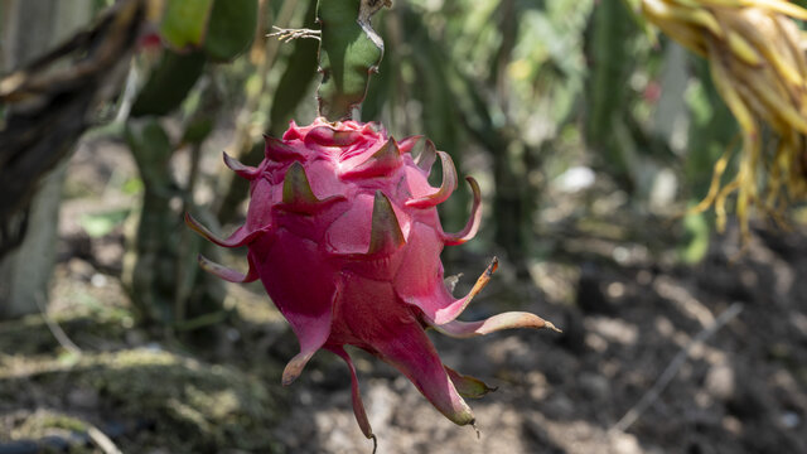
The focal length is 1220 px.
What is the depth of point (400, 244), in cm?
49.7
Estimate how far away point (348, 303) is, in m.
0.509
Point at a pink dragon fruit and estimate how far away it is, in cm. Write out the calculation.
Position in the image: (359, 255)
Endpoints: (274, 139), (473, 421)
Span in the image = sqrt((473 - 274)**2 + (421 - 139)**2) = 345 px
Real span ~ 14.5 cm
Depth = focal length * real span / span in the image = 1220 * 14.5 / 345 = 51.3 cm
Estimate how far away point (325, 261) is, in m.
0.508
